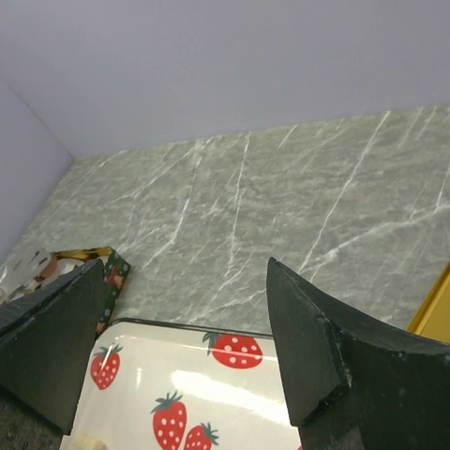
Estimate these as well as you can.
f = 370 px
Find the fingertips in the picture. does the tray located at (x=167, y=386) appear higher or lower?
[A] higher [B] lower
[B]
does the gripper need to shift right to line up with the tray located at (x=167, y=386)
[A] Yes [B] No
[B]
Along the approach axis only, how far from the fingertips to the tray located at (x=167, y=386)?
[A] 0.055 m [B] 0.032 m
[A]
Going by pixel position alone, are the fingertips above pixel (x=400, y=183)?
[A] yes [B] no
[B]
